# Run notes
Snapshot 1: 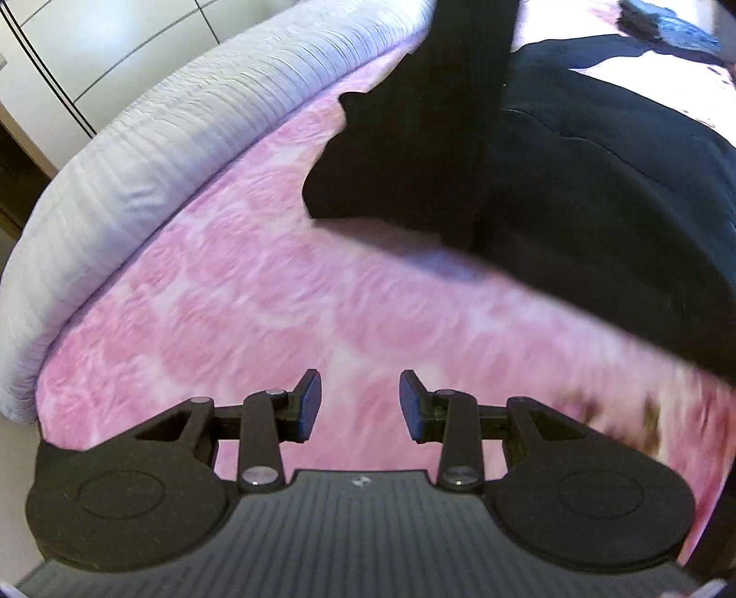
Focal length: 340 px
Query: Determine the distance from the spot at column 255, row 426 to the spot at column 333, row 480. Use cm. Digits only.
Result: 3.0
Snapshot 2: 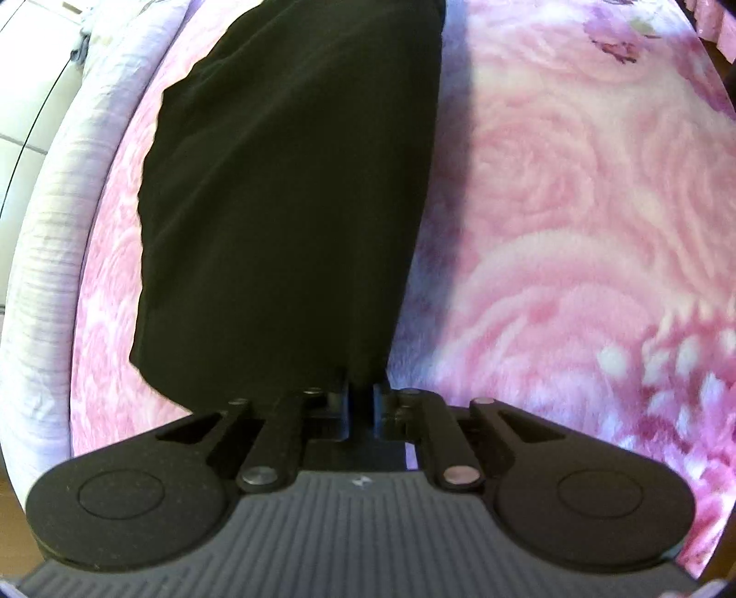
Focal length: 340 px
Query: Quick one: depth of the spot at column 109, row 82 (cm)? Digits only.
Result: 43.4
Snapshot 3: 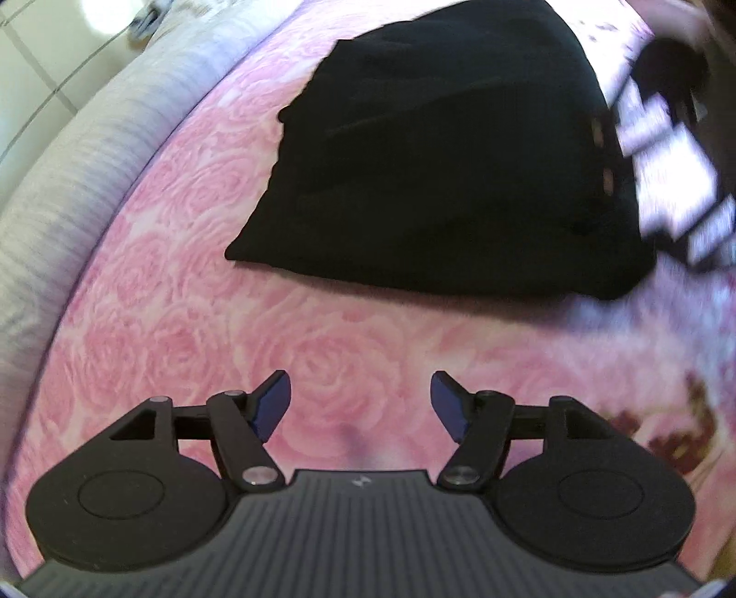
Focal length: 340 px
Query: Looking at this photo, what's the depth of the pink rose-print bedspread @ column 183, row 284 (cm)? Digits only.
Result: 32.0
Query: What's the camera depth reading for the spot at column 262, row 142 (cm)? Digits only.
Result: 38.7
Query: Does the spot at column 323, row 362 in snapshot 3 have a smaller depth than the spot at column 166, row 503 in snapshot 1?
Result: No.
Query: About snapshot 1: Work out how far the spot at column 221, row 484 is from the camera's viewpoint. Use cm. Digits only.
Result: 5.7
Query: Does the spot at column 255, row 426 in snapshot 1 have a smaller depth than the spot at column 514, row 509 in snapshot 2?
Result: No.
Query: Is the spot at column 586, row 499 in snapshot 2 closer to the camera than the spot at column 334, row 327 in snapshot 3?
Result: Yes.
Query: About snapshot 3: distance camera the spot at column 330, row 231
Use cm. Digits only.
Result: 26.6
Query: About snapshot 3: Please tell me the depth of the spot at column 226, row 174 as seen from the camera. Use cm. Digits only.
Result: 38.2
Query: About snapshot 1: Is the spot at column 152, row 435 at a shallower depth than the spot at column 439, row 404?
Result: Yes.
